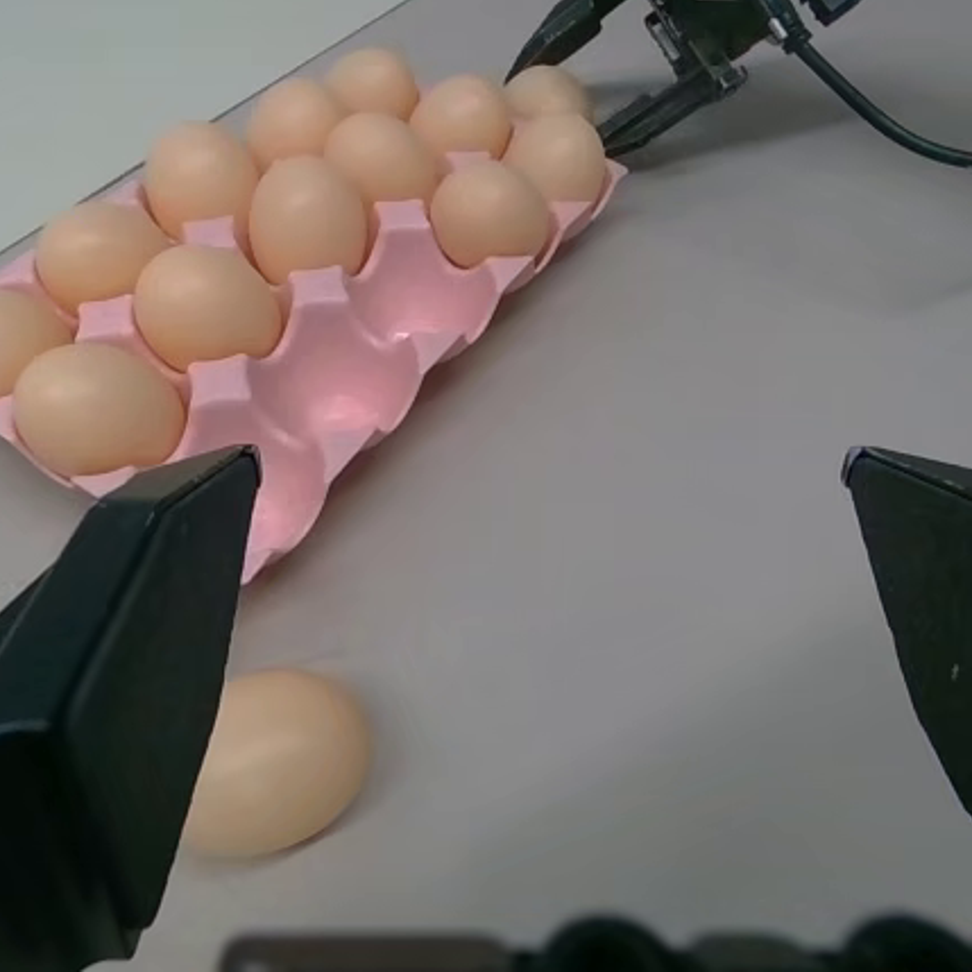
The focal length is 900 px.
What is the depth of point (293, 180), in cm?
28.1
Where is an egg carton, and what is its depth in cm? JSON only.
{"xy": [365, 336], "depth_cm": 27.0}
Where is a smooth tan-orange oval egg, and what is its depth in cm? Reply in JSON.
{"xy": [98, 411], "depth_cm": 23.4}
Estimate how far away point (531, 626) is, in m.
0.231
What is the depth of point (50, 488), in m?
0.255
